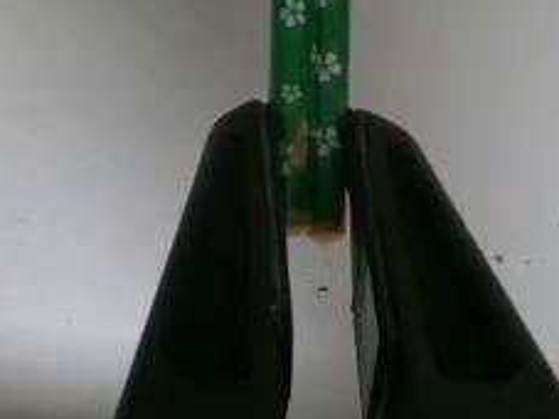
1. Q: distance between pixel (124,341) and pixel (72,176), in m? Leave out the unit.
0.051
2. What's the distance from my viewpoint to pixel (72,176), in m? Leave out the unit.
0.207
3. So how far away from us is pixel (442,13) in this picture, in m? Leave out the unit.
0.200
